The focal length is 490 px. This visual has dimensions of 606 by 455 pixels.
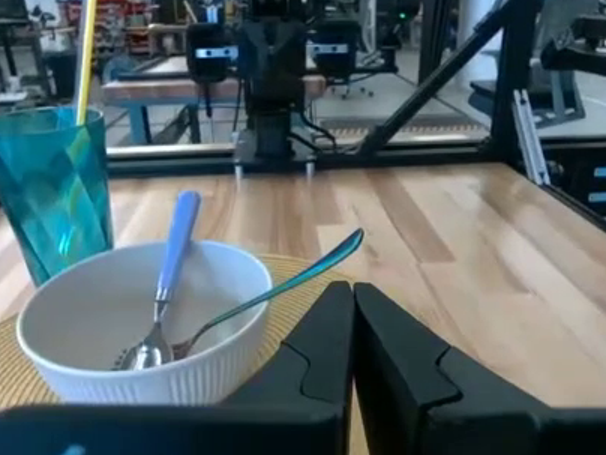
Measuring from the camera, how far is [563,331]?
37.3 centimetres

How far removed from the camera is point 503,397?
5.9 cm

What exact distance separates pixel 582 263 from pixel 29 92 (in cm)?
520.6

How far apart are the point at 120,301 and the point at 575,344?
341mm

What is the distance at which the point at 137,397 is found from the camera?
246mm

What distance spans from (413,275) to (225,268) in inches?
7.51

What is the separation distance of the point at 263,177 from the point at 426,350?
0.681m

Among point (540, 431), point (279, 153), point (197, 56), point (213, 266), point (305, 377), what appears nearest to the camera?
point (540, 431)

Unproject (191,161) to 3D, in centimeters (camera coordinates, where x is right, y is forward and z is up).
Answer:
(-17.7, 77.5, 10.5)

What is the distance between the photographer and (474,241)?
0.522m

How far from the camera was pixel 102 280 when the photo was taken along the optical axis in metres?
0.351

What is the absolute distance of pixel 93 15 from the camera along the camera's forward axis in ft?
1.315

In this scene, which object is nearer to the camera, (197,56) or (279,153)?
(197,56)

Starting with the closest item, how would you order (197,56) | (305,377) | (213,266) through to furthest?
(305,377) < (213,266) < (197,56)

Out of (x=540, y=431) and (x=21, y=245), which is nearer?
(x=540, y=431)

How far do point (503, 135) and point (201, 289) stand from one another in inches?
23.41

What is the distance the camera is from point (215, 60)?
1.794ft

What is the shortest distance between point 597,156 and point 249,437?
35.30 inches

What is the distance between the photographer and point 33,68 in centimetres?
458.1

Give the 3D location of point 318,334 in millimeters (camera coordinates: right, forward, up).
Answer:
(3, 79, -17)

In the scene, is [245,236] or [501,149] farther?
[501,149]

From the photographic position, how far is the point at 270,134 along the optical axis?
736 mm

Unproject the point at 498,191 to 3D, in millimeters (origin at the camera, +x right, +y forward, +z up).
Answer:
(270, 662, 50)
